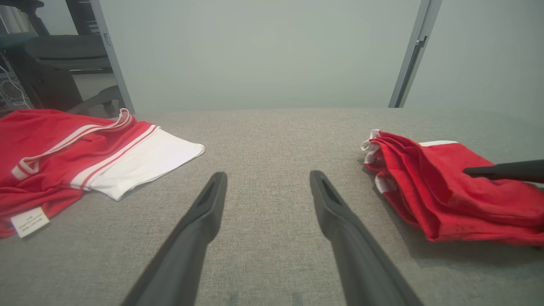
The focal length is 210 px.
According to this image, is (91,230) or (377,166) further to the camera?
(377,166)

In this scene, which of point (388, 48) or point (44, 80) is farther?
point (44, 80)

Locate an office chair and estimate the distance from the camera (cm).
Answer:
[63, 51], 85.9 cm

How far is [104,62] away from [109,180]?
0.932 metres

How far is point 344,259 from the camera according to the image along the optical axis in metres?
0.068

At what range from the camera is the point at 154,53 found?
0.653 meters

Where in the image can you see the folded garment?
(446, 186)

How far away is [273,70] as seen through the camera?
2.333ft

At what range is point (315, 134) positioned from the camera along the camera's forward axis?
13.70 inches

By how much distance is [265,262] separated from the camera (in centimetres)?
17.7

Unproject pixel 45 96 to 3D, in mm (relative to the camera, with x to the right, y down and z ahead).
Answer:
(-1153, -264, 1020)

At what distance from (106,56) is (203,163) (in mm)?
958

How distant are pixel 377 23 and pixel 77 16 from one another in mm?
1518

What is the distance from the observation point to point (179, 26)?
0.619m

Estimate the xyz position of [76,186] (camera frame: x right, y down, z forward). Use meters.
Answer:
(-0.218, 0.043, 0.228)

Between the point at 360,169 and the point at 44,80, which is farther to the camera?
the point at 44,80

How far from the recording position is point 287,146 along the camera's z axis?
1.034 ft

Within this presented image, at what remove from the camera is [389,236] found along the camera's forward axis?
0.197 meters

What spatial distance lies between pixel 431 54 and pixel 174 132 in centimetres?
86.3
